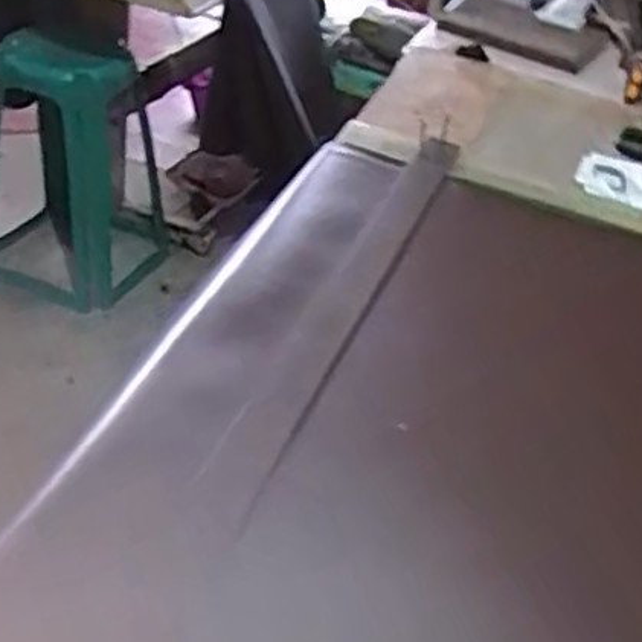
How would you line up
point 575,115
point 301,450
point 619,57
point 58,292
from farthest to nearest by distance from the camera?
point 58,292 > point 619,57 > point 575,115 > point 301,450

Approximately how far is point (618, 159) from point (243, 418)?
29.90 inches

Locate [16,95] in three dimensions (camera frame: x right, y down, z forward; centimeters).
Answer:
(-65.5, -48.5, 202.3)

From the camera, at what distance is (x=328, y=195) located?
3.538 feet

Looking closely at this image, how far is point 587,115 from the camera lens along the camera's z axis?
1.47m

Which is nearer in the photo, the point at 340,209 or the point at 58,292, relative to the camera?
the point at 340,209

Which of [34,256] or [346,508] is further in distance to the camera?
[34,256]

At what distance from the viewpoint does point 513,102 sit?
1.42 meters

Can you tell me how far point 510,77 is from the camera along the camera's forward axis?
150.3 centimetres

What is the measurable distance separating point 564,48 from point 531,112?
32.2 cm

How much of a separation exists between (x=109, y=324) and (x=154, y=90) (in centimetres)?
81.7

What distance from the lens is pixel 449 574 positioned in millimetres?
680

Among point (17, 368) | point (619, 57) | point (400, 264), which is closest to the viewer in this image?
point (400, 264)

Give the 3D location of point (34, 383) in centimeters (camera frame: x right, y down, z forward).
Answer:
(-59.9, 13.1, 194.9)

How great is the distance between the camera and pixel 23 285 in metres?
2.25

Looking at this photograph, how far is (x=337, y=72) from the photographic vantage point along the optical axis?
2494mm

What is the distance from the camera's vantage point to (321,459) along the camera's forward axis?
748 mm

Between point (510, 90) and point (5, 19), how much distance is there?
123.5 cm

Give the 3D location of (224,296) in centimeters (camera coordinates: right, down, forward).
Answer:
(-9.2, -2.3, 89.2)

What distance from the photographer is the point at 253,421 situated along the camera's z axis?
30.56 inches

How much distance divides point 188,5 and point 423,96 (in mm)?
671

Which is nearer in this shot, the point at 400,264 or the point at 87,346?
the point at 400,264

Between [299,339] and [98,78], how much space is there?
1269 millimetres
